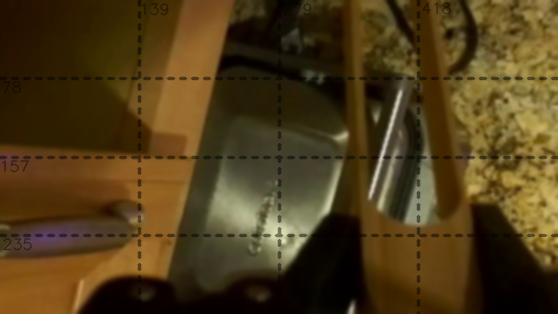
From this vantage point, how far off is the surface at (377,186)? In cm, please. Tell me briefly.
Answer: I'd estimate 73.5 centimetres.
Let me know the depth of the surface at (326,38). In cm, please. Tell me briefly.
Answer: I'd say 89.2 centimetres.
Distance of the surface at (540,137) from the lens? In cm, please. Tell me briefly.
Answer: 81.5 centimetres from the camera.
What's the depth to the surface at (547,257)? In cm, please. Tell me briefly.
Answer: Roughly 80.5 centimetres.
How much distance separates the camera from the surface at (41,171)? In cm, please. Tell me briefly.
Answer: Looks like 27.1 centimetres.
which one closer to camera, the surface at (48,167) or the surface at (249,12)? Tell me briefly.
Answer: That would be the surface at (48,167).
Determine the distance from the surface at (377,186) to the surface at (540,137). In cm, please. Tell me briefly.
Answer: Looks like 21.0 centimetres.
